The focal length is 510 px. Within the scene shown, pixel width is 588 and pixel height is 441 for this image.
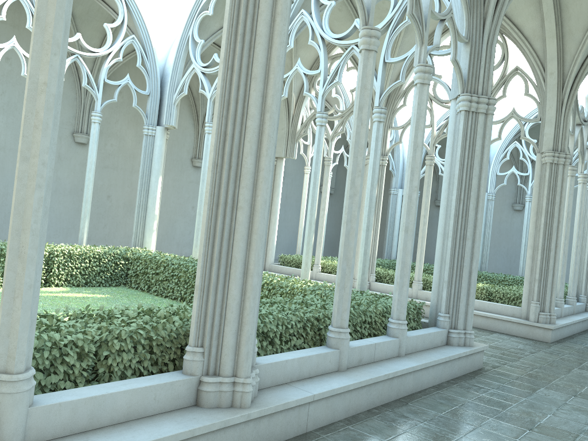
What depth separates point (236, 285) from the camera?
405 centimetres

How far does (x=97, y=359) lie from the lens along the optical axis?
12.9 feet

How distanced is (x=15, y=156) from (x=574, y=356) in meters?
14.9

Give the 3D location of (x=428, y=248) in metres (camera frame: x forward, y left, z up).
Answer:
(26.62, -7.01, -1.46)

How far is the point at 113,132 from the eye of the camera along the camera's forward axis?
16.9m

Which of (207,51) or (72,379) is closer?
(72,379)

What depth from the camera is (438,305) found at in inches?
300

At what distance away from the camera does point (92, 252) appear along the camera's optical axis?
11121mm

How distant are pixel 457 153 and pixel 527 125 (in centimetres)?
1420

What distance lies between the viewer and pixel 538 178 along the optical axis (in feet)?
37.2

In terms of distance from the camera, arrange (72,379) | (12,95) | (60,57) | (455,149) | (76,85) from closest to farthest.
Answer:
(60,57)
(72,379)
(455,149)
(12,95)
(76,85)

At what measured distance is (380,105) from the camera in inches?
346

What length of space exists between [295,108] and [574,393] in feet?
38.5

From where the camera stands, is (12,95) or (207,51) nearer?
(12,95)

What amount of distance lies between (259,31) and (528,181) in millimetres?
22510

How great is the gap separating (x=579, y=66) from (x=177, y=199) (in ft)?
44.2

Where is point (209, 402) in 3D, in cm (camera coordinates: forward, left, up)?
(395, 66, -141)

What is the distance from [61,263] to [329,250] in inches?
672

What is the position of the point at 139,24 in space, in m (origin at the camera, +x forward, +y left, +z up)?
(12.72, 3.85, 4.89)

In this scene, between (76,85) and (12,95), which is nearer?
(12,95)

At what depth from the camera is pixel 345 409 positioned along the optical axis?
504cm

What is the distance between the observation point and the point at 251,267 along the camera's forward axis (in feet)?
13.3

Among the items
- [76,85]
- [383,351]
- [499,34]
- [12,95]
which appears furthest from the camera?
[76,85]
